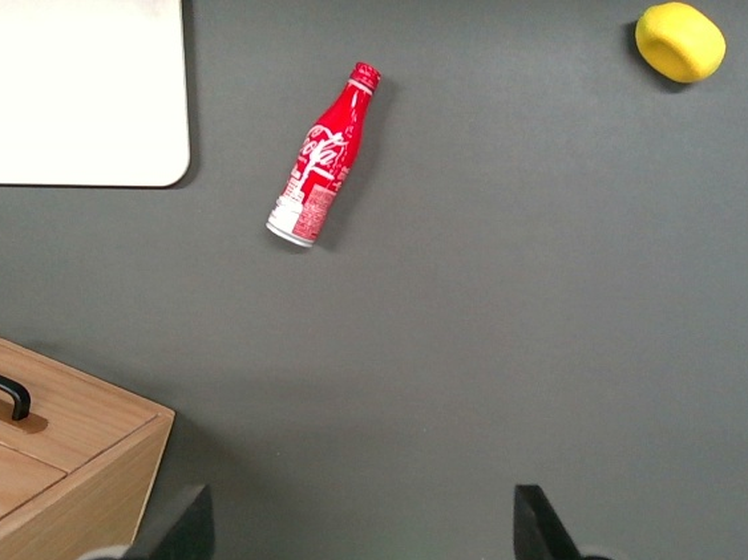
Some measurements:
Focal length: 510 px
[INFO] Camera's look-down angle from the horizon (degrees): 81
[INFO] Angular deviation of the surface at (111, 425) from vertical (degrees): 0
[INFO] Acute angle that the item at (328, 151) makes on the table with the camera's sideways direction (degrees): 62
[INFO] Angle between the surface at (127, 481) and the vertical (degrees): 2
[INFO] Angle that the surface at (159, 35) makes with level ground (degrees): 1
